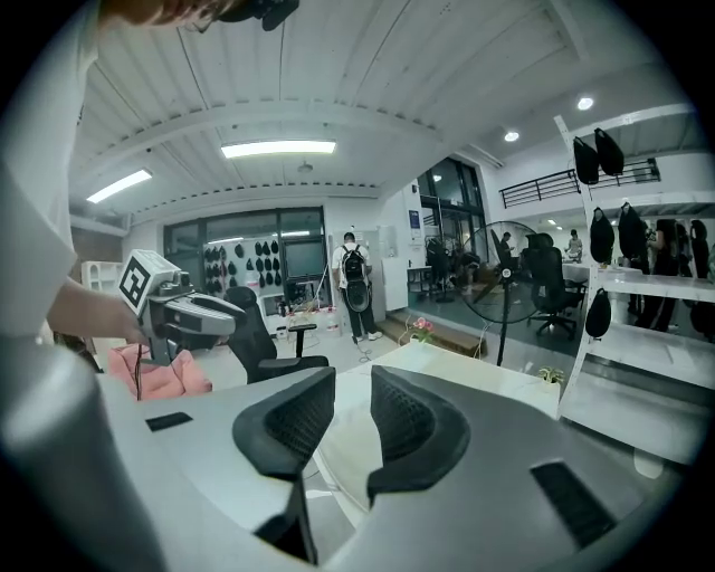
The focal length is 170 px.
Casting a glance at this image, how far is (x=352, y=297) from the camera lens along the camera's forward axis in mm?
2501

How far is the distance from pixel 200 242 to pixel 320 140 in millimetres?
2985

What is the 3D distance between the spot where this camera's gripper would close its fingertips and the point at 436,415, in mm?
65

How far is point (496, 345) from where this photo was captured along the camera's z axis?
1493 mm

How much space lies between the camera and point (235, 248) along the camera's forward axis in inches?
111.51

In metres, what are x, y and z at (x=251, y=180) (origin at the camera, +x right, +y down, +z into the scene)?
(-1.702, -1.696, 2.278)

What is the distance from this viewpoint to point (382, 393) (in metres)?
0.09

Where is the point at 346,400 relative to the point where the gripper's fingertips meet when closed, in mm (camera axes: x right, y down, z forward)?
(-21, 338, 391)

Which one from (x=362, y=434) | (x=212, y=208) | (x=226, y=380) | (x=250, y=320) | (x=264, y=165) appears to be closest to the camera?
(x=362, y=434)

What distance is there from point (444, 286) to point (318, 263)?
2.80m

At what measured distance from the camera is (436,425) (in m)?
0.05

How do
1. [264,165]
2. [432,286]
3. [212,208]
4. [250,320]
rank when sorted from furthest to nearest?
[432,286]
[212,208]
[264,165]
[250,320]

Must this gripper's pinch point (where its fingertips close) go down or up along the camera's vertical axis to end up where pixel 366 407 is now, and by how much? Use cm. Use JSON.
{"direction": "down", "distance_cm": 33.6}

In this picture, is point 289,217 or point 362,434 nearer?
point 362,434

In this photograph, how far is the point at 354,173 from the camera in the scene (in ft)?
8.60

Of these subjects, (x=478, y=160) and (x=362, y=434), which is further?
(x=478, y=160)

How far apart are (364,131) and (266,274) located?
2.87m

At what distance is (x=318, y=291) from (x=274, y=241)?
1320 mm

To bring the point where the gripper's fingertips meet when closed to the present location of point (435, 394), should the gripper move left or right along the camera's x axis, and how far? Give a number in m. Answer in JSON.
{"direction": "right", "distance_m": 0.044}

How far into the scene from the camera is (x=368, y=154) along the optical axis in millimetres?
2111

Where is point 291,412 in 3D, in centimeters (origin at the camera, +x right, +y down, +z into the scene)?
(-2.9, 5.9, 6.3)

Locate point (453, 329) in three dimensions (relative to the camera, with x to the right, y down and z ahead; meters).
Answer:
(1.363, 0.639, 2.129)

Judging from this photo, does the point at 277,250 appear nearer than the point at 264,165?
No

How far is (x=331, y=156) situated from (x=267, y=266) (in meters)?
2.25

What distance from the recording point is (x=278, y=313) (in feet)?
10.04

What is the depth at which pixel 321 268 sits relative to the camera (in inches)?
133.89

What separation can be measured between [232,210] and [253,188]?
61.8 cm
